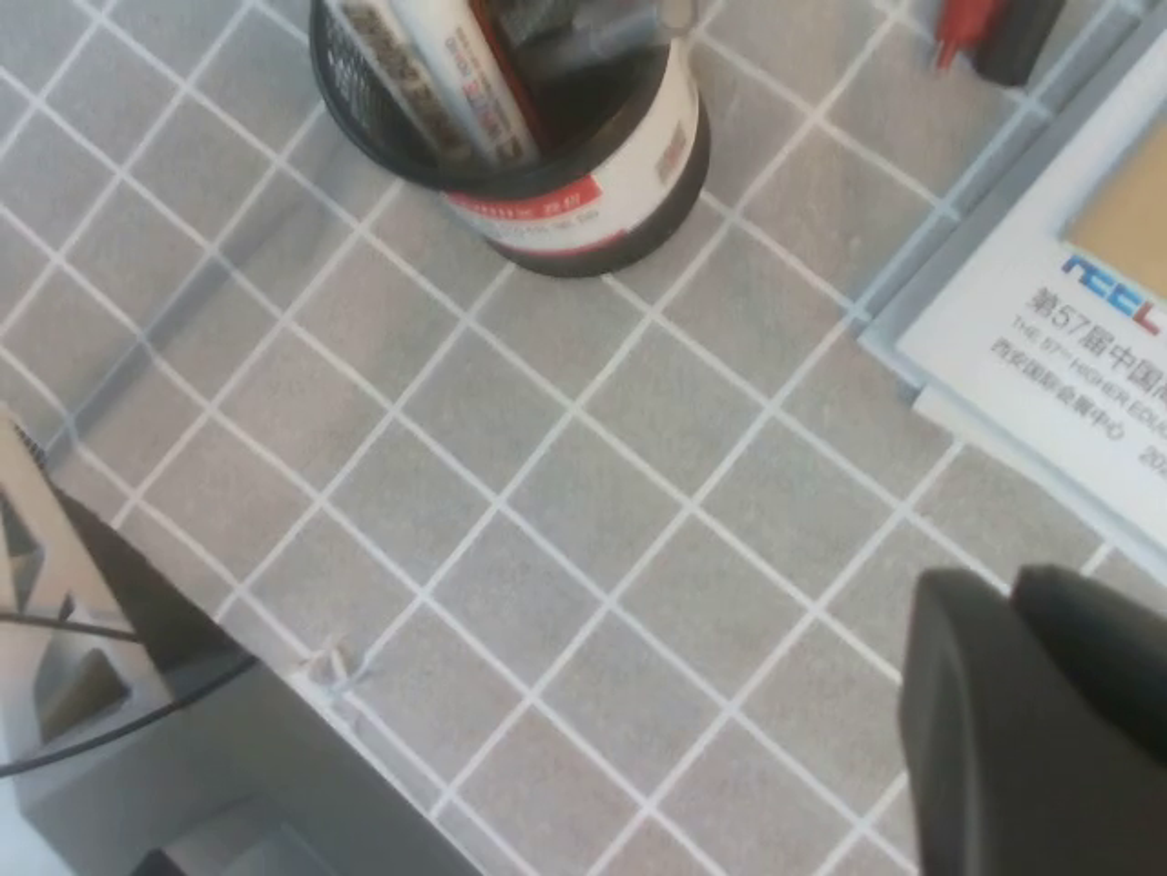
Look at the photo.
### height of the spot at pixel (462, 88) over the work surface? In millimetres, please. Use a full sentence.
Measured up from the work surface, the spot at pixel (462, 88) is at 75mm.

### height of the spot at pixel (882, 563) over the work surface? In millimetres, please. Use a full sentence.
Measured up from the work surface, the spot at pixel (882, 563) is at 0mm.

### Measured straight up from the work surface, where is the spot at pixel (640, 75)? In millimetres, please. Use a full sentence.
Relative to the work surface, the height of the spot at pixel (640, 75) is 81mm.

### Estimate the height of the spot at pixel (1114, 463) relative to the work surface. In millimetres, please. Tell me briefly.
The spot at pixel (1114, 463) is 16mm above the work surface.

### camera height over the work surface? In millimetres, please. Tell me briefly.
The lens's height over the work surface is 334mm.

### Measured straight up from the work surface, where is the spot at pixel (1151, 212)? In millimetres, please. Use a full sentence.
Relative to the work surface, the height of the spot at pixel (1151, 212) is 20mm.

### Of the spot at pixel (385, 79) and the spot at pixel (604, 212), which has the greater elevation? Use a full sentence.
Of the spot at pixel (385, 79) and the spot at pixel (604, 212), the spot at pixel (385, 79) is higher.

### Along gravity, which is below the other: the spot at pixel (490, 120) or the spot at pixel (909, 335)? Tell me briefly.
The one that's lower is the spot at pixel (909, 335).

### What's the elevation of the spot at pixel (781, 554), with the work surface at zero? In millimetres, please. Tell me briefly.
The spot at pixel (781, 554) is 0mm above the work surface.

